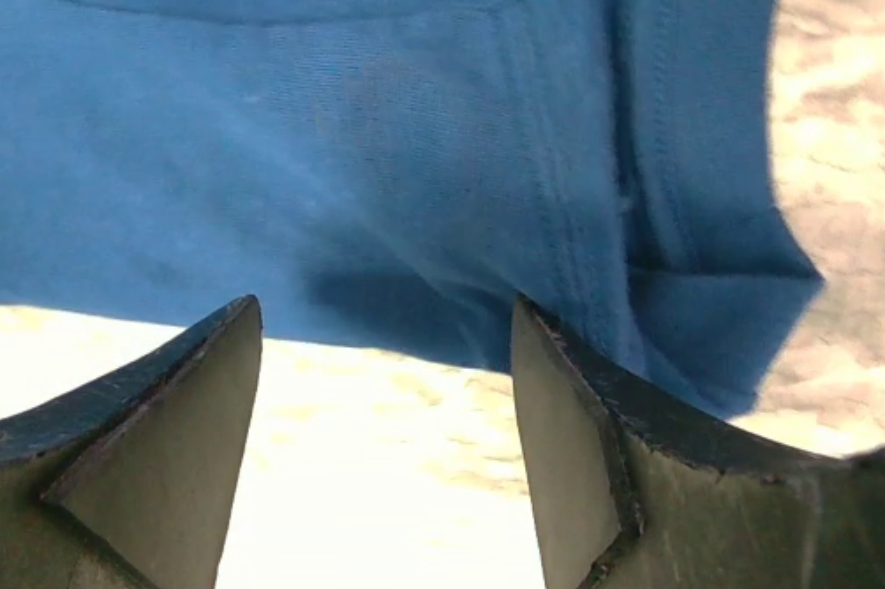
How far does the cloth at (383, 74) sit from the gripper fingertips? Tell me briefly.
The cloth is 5.1 cm away.
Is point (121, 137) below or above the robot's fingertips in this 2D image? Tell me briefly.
Point (121, 137) appears above the robot's fingertips in the 2D image.
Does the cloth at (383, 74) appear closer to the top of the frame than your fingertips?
Yes.
